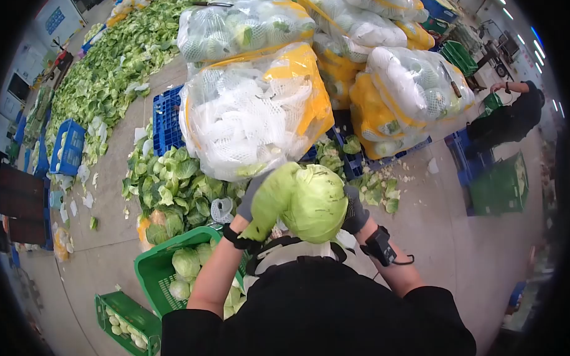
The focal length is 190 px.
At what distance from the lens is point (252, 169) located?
0.74m

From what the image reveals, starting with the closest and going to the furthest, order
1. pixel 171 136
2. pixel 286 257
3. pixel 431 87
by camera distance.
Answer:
pixel 286 257
pixel 431 87
pixel 171 136

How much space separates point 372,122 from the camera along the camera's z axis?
100.2 cm

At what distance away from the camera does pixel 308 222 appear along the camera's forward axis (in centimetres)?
26.9

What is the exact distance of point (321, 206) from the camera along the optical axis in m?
0.27

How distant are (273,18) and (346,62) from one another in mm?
502

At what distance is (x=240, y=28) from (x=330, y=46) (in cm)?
55.1

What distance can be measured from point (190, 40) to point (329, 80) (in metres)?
0.90

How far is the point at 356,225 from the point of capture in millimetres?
348

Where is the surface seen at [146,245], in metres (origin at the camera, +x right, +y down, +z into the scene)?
(-0.907, 0.457, 0.962)

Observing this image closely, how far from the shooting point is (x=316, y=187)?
0.928ft

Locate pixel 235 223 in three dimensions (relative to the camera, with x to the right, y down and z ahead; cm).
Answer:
(-9.2, 8.7, 34.5)

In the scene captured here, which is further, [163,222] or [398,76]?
[163,222]

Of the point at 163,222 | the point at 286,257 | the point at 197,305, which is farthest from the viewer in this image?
the point at 163,222

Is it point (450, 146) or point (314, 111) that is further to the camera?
point (450, 146)

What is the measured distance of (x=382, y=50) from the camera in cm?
71.5

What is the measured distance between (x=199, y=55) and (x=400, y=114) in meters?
1.04

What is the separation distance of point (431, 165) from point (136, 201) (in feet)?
9.74

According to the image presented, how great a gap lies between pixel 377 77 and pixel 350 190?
876mm

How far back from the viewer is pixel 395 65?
69.2 cm

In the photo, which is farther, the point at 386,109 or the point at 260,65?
the point at 386,109

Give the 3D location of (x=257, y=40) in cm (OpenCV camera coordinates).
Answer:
(-12.3, -64.4, 71.5)

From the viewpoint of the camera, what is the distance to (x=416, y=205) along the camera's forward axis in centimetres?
148.9
